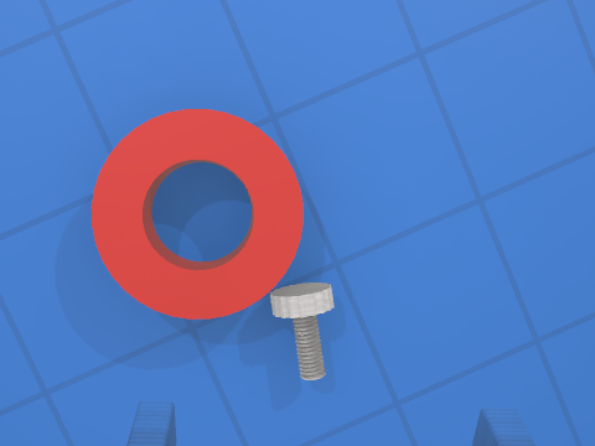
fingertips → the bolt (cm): 4.0
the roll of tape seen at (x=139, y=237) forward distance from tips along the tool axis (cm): 4.5
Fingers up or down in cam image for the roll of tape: up
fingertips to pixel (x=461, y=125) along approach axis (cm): 8.0
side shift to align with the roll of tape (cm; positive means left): 5.0
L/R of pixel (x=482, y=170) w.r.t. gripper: right
